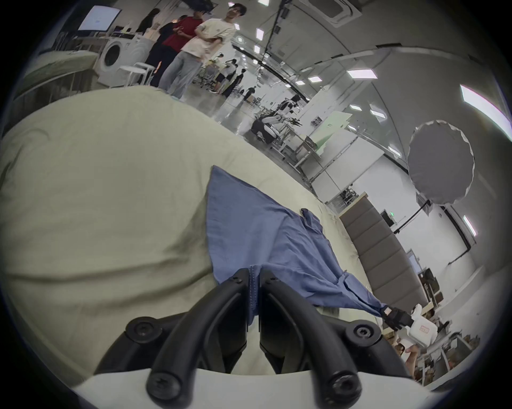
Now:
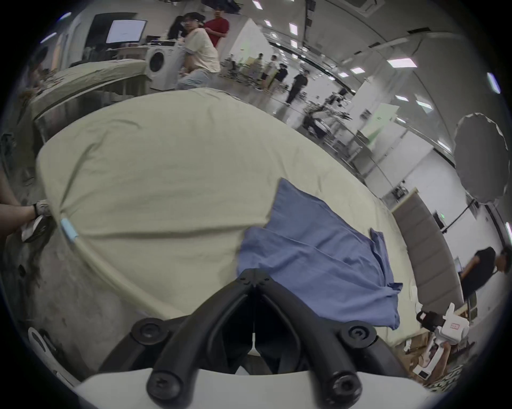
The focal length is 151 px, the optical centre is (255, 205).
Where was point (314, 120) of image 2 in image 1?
[263, 125]
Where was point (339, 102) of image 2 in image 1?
[291, 108]
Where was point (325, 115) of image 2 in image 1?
[275, 121]
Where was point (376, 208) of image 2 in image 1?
[322, 214]
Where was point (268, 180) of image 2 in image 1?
[171, 198]
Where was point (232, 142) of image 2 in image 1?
[140, 149]
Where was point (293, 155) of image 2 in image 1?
[220, 162]
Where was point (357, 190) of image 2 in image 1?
[300, 198]
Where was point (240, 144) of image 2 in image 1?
[150, 150]
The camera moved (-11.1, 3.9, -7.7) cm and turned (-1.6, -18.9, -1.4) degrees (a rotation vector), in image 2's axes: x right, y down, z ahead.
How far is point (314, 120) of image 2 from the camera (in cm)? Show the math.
Match in image 1: (263, 125)
Lens distortion: too large to triangulate
Estimated depth: about 331.8 cm
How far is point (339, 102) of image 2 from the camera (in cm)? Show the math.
Match in image 1: (291, 108)
Lens distortion: too large to triangulate
Estimated depth: about 284.9 cm
